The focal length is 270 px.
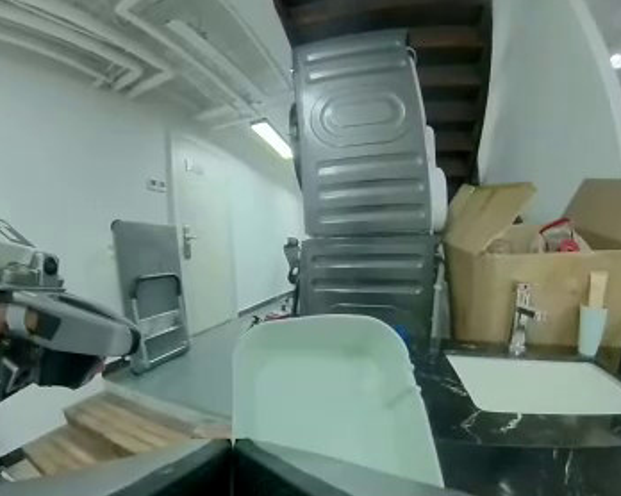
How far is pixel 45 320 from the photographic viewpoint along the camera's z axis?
0.13 m

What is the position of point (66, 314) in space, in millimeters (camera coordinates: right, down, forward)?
(-178, 43, 143)

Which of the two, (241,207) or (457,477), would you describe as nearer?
(457,477)

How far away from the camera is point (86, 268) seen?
1403 mm

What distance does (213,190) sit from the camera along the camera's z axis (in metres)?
3.03

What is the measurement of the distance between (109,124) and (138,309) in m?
1.48

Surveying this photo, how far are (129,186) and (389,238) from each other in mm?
1947

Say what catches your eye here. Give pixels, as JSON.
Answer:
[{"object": "dish", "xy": [334, 389]}]

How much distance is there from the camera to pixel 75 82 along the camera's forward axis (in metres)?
1.39

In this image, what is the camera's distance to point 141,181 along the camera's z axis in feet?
6.53

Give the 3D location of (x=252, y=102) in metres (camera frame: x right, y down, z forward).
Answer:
(-0.547, -1.568, 2.765)

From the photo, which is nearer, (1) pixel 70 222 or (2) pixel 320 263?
(2) pixel 320 263

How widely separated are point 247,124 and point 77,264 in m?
2.73

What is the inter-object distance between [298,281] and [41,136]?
1.82 metres

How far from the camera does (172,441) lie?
97.1cm

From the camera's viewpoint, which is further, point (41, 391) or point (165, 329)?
point (165, 329)

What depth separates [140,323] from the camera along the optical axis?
1565 mm

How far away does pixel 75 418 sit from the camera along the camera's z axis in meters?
0.97
